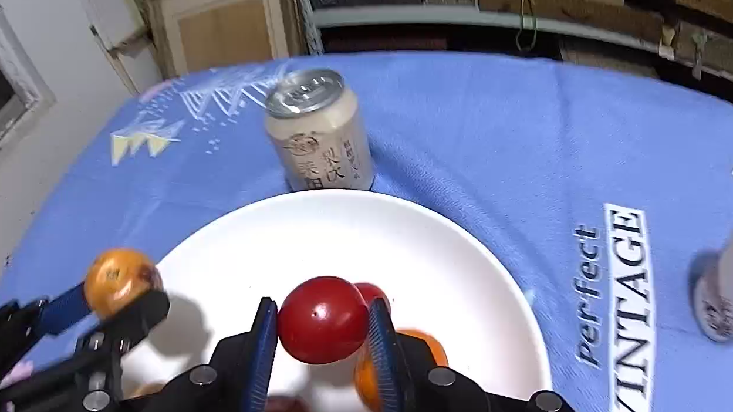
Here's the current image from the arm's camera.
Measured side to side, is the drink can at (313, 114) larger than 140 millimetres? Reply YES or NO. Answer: NO.
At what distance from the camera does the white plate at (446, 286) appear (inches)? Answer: 7 inches.
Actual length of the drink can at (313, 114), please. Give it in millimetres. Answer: 83 millimetres.
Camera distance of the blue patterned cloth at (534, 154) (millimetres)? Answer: 247 millimetres.
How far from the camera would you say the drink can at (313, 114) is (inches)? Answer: 8 inches.
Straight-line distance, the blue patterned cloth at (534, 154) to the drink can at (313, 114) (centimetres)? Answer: 18 centimetres.
